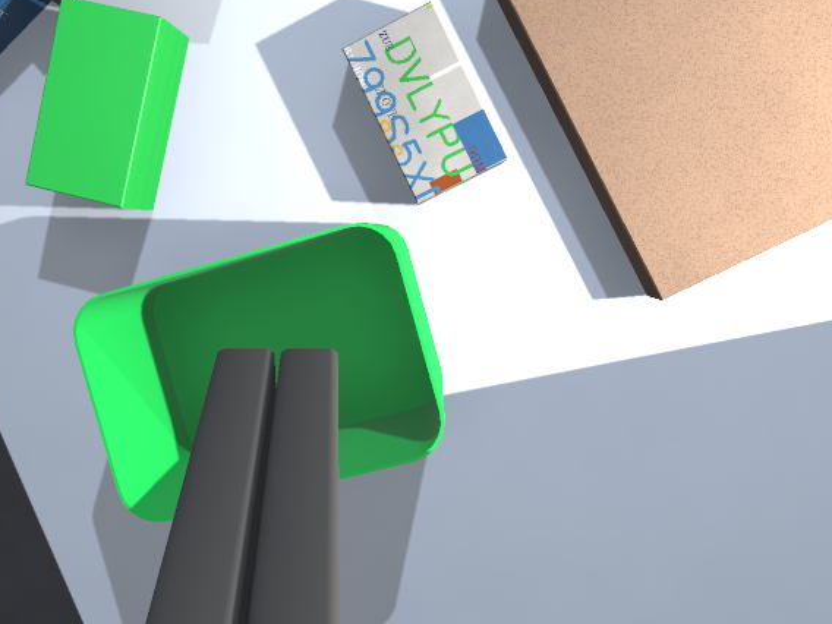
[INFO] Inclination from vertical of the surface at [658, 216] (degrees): 90
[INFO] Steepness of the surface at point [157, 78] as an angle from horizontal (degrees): 90
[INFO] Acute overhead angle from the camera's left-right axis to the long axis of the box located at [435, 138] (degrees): 64
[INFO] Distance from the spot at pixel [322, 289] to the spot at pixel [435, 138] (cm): 10.3
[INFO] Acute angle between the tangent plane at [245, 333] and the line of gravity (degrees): 90
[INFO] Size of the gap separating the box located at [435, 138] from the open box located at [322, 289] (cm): 1.8
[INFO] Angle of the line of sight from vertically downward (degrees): 7
